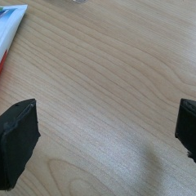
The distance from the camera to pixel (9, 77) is 15.7 cm.
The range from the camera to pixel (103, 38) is 18.8 cm.
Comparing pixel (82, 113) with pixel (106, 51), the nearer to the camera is pixel (82, 113).
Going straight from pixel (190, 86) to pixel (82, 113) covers 9.7 cm.
